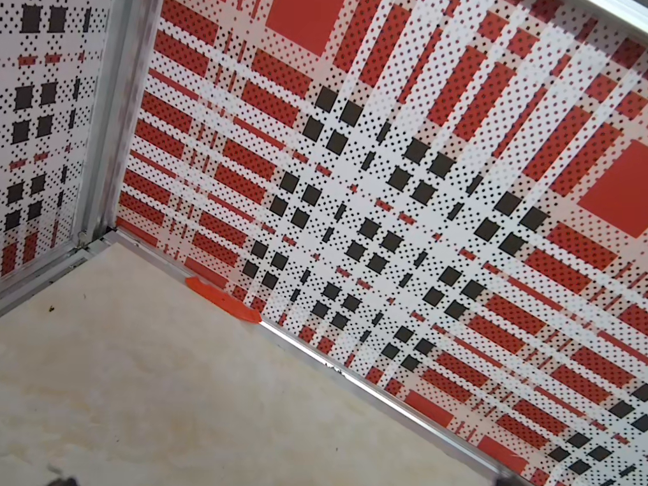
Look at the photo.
Prompt: Give me the depth of the spot at pixel (560, 412). In cm, please. A rough figure will do.
Response: 58cm

Prompt: distance from camera to the spot at pixel (538, 351)? In cm, please. A rough figure will do.
Response: 55cm

Prompt: farther from camera: the spot at pixel (356, 357) or the spot at pixel (567, 31)?
Response: the spot at pixel (356, 357)

Prompt: How far from the camera would you say the spot at pixel (147, 169) is? In cm, please. A rough figure will do.
Response: 56cm

Prompt: How far is it from the spot at pixel (262, 400) over to the spot at pixel (567, 31)? In cm, please. A rough figure will do.
Response: 44cm

Prompt: depth from camera for the spot at pixel (262, 400)
In cm, please. A rough figure will do.
Response: 47cm

Prompt: distance camera the spot at pixel (87, 13)
In cm, please. A rough figure will do.
Response: 42cm

